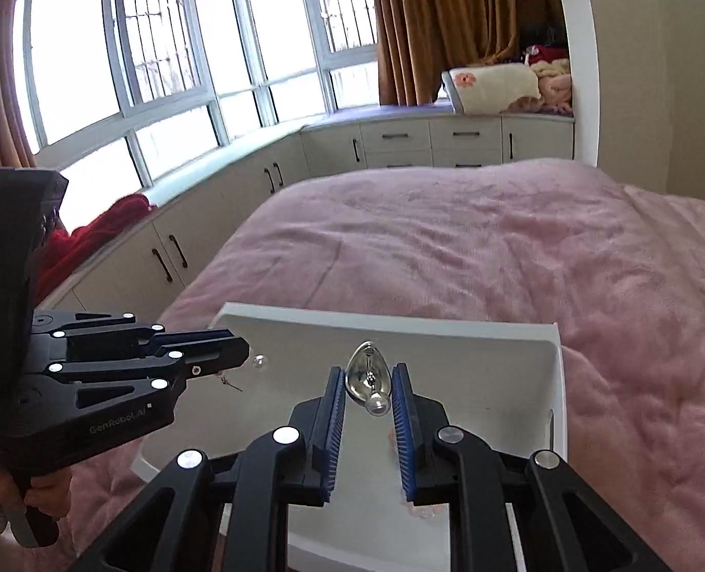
**What distance separates pixel (242, 123) from the camera?**
about 205.9cm

**What is the true 3D distance from the silver drop pendant near (364, 363) to pixel (266, 158)?**
about 147.2cm

**Where along the depth axis is the silver drop pendant near (364, 363), counting from the camera?**
about 12.7cm

**Tell me which of pixel (197, 153) and pixel (277, 395) is more distant from the lens.**
pixel (197, 153)

**Is pixel (535, 257) at less than 80cm from the camera? (Y/N)**
Y

**How much greater is the camera distance to pixel (266, 158) than to pixel (381, 323)?**
about 115.3cm

**Please report the distance between the lens and pixel (274, 478).**
about 5.8cm

